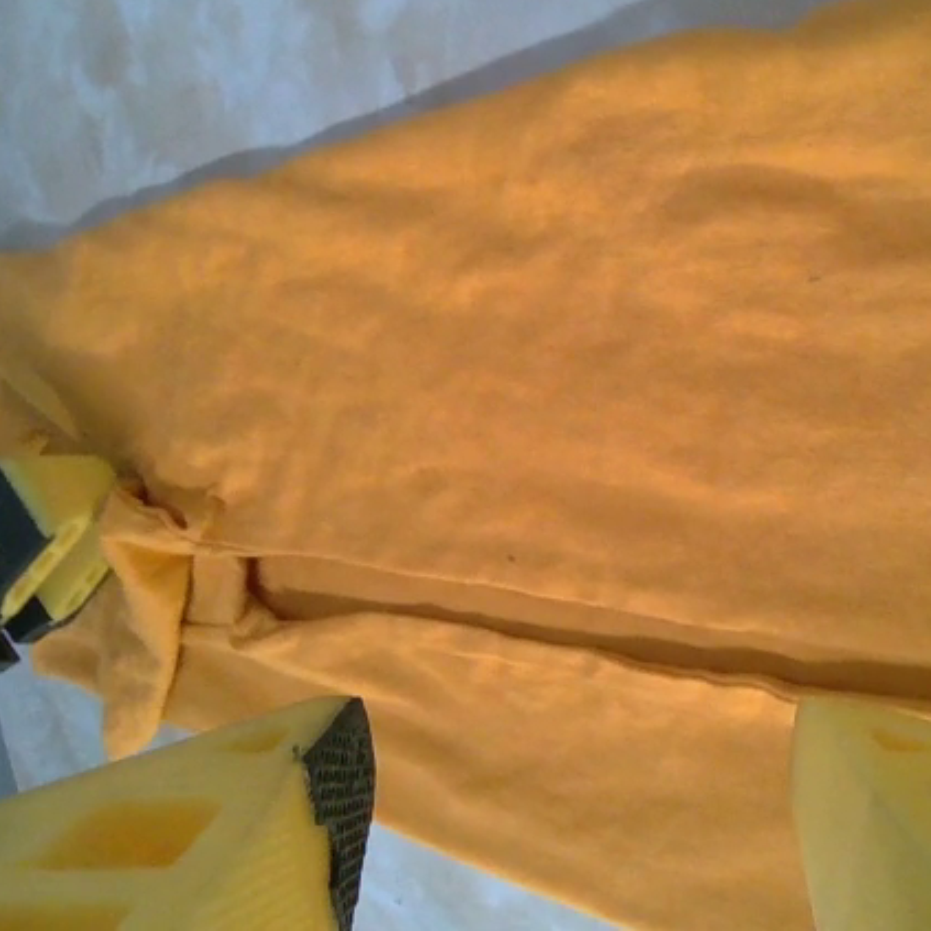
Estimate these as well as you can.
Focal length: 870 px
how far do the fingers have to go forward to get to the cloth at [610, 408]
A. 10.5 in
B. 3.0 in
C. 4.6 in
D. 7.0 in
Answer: C.
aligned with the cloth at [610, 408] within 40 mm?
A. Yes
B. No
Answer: A.
